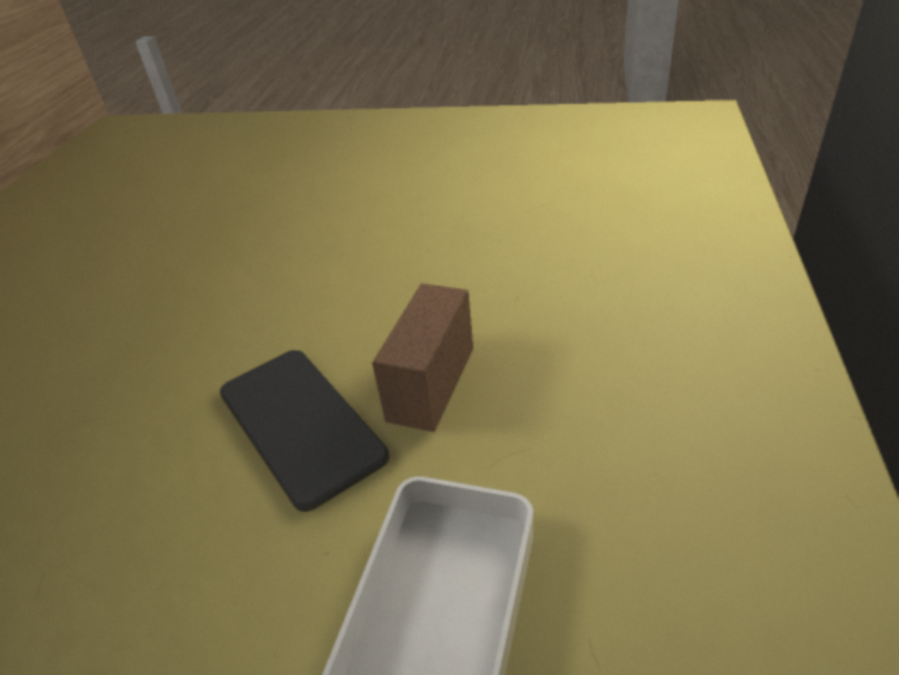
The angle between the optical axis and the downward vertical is 49°.
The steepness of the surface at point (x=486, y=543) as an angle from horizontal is 0°.
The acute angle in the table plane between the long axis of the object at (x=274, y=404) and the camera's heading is 32°.
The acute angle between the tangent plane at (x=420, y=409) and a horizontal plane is 90°.
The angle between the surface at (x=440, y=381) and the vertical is 0°.
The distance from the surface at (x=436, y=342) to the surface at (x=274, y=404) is 14 cm.
